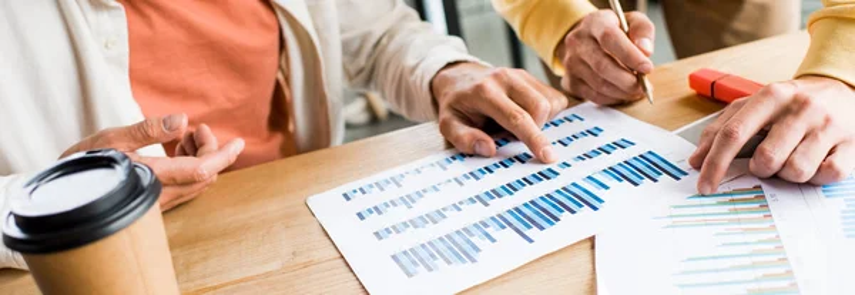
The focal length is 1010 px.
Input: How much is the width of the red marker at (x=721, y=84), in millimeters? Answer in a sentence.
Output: The physical width of the red marker at (x=721, y=84) comes out to 29 millimeters.
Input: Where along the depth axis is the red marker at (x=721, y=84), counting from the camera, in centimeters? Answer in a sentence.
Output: The distance between the lens and the red marker at (x=721, y=84) is 106.7 centimeters.
